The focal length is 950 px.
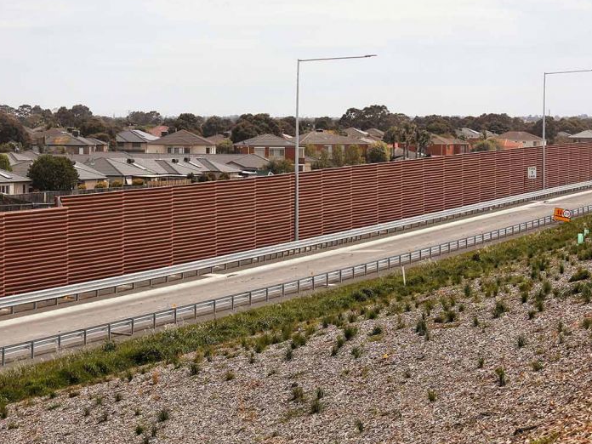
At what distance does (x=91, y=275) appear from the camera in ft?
146

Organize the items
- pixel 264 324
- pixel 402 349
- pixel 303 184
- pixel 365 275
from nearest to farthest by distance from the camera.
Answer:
1. pixel 402 349
2. pixel 264 324
3. pixel 365 275
4. pixel 303 184

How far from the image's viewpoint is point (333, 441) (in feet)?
61.3

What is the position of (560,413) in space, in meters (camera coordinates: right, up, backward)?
(4.63, -3.36, -16.79)

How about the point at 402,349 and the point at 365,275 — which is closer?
the point at 402,349

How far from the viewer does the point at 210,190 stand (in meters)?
51.4

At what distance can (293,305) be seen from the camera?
118ft

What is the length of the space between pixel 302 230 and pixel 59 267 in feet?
58.5

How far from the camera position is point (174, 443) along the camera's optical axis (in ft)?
67.4

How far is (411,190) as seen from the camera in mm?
67235

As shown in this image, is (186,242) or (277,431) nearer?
(277,431)

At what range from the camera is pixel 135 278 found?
139 ft

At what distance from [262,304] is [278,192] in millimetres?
19155

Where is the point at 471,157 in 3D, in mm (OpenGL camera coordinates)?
(13768, 5038, -74788)

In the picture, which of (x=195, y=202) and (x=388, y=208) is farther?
(x=388, y=208)

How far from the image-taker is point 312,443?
1890cm

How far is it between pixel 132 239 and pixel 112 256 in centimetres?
150

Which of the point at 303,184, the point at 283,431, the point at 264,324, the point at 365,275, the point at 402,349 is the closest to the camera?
the point at 283,431

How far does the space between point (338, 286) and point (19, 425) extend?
65.2 feet

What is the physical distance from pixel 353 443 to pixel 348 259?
31640mm

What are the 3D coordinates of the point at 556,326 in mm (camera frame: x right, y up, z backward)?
(6153, -2461, -22605)

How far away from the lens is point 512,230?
55136 millimetres

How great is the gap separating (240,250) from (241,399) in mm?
30225
